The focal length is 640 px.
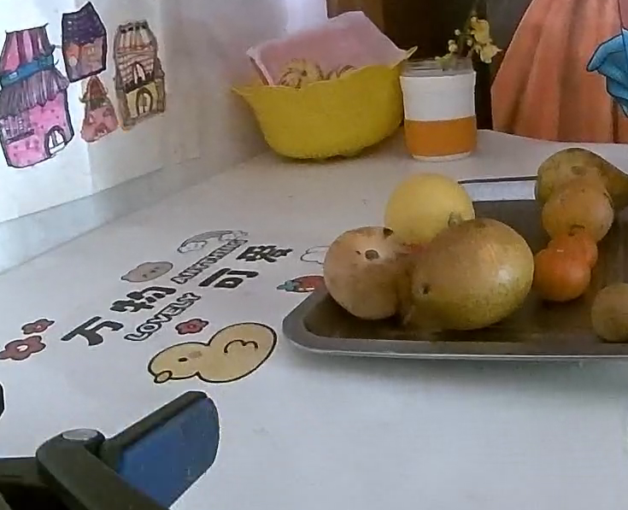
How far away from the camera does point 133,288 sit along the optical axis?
0.429 m

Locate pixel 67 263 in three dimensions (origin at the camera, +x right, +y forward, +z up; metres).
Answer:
(-0.203, 0.498, -0.007)

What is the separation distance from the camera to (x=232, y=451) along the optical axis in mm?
247

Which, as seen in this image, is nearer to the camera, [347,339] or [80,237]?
[347,339]

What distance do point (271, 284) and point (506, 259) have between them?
0.171 m

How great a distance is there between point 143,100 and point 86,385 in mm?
383

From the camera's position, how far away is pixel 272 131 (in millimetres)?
729

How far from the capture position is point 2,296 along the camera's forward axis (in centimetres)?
43.9

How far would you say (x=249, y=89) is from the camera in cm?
75.5

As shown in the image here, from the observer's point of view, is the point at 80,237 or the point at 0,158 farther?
the point at 80,237

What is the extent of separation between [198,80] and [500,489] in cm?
60.9

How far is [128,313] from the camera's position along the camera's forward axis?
0.389m

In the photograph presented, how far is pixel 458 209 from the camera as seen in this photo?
389 mm

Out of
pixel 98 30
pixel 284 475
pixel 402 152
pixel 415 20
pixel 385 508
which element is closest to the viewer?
pixel 385 508

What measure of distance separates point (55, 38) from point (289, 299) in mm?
318

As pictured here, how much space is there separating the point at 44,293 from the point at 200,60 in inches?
14.65

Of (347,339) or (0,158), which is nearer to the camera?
(347,339)

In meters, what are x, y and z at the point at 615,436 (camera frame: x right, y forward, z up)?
(0.112, 0.215, -0.070)

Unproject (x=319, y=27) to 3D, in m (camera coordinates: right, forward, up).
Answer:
(0.000, 0.746, 0.275)

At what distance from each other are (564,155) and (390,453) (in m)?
0.282

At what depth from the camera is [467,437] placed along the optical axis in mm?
233

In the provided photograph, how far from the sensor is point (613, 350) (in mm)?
237

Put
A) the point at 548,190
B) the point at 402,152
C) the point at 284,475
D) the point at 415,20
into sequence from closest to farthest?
1. the point at 284,475
2. the point at 548,190
3. the point at 402,152
4. the point at 415,20
